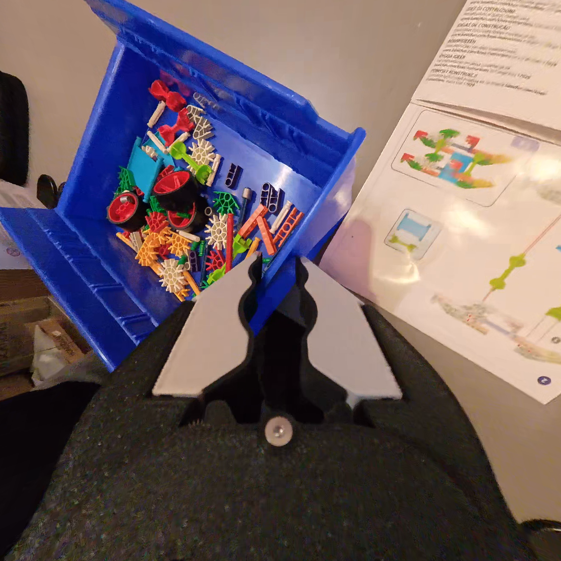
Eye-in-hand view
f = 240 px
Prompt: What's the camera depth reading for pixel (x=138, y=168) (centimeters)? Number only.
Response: 27.1

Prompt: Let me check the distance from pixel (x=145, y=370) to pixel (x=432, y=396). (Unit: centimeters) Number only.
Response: 7.9

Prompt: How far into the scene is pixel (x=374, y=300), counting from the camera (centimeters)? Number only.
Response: 20.2

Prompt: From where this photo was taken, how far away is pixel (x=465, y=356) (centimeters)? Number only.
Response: 18.0

